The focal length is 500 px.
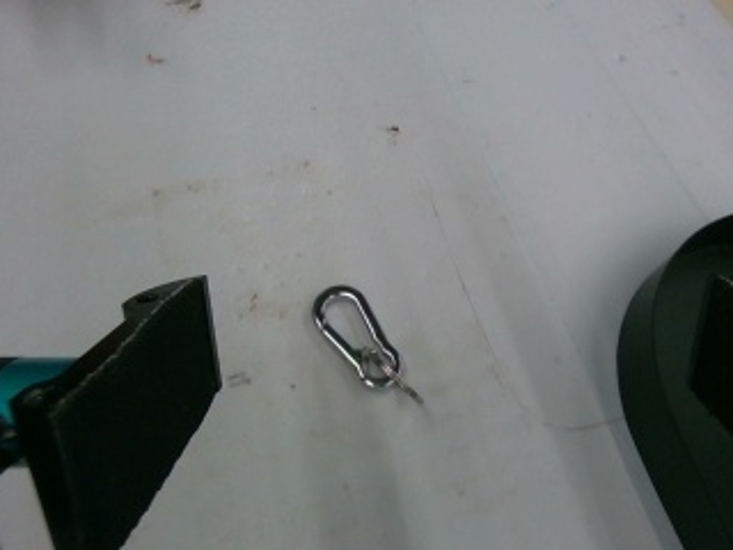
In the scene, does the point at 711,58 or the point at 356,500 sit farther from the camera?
the point at 711,58

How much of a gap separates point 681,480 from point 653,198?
5.54 inches

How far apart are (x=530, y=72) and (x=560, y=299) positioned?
0.474 ft

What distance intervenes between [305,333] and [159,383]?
127 millimetres

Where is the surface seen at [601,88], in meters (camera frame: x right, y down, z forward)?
(0.136, -0.108, 0.279)

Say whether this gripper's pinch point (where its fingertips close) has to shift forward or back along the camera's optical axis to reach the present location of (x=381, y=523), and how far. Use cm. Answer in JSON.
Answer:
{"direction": "forward", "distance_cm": 6.2}

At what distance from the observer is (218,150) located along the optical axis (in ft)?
0.812

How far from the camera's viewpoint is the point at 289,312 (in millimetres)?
209

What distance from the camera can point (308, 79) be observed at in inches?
10.72

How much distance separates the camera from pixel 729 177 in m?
0.252

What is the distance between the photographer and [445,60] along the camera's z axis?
0.927 ft

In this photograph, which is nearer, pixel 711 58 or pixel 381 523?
pixel 381 523

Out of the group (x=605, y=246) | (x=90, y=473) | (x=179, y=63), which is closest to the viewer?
(x=90, y=473)

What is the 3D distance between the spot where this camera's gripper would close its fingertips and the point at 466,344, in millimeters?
99

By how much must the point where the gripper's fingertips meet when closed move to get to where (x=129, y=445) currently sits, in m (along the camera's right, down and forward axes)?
(-0.049, 0.018, -0.040)

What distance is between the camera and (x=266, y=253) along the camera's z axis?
0.728 ft

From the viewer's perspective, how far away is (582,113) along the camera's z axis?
0.883 ft

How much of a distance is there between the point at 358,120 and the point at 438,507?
186 millimetres

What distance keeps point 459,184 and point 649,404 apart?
5.02 inches

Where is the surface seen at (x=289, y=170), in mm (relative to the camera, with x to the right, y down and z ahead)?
(-37, -50, 243)

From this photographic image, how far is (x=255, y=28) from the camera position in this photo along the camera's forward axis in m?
0.290

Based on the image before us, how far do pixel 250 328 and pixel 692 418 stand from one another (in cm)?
18.2

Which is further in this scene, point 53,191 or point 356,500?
point 53,191

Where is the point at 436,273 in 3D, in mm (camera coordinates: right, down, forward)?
(31, 0, 220)

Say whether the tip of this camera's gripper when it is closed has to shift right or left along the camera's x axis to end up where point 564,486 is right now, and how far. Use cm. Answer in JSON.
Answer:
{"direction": "right", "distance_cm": 5.8}

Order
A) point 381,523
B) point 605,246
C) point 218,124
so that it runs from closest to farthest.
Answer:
point 381,523 → point 605,246 → point 218,124

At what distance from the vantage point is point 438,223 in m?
0.232
